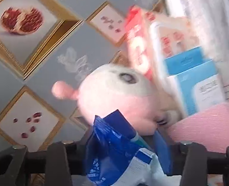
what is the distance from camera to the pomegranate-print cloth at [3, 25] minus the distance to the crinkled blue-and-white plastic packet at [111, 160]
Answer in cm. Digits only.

14.2

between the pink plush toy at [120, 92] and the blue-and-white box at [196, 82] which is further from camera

blue-and-white box

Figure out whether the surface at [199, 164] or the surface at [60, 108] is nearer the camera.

surface at [199, 164]

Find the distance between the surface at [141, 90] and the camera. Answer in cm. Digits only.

24.4

